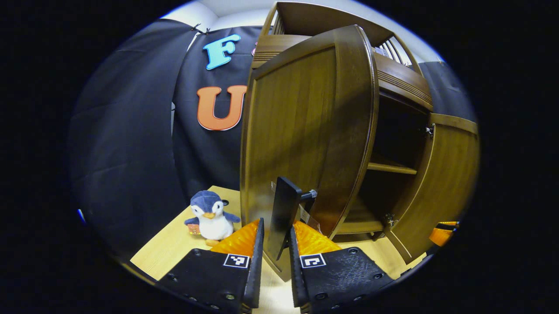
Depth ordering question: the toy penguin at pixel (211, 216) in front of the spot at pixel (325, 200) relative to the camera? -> no
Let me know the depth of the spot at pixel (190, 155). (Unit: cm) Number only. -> 75.0
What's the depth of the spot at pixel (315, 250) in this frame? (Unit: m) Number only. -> 0.072
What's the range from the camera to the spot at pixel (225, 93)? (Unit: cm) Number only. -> 65.7
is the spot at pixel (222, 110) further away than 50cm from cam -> yes
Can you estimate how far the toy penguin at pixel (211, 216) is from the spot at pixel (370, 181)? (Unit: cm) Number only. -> 70.2
